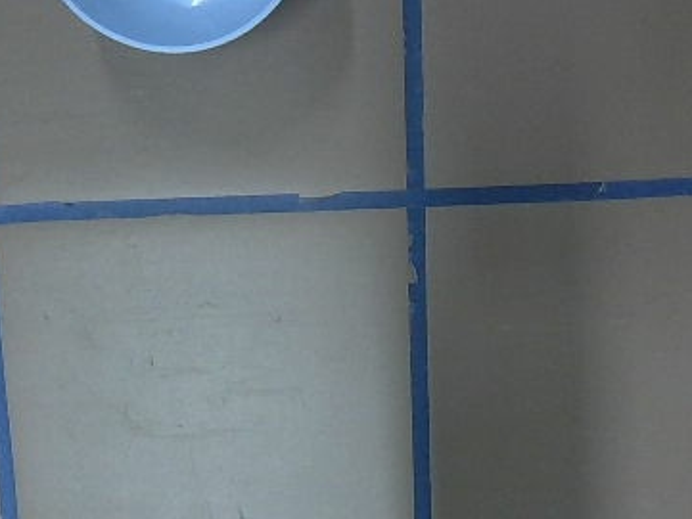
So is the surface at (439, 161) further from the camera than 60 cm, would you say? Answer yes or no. No
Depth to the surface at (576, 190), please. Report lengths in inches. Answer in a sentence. From the lens, the surface at (576, 190) is about 19.5 in away.
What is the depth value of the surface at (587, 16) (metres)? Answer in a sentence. Looking through the camera, the surface at (587, 16) is about 0.488 m away.
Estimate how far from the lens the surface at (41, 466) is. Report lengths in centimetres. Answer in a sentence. The z-distance from the camera to the surface at (41, 466) is 50.9 cm.
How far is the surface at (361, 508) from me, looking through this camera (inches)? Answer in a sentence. Along the camera's viewing axis, the surface at (361, 508) is 20.1 in out.
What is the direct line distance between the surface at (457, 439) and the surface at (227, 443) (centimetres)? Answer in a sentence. The direct distance between the surface at (457, 439) and the surface at (227, 443) works out to 13.3 cm.
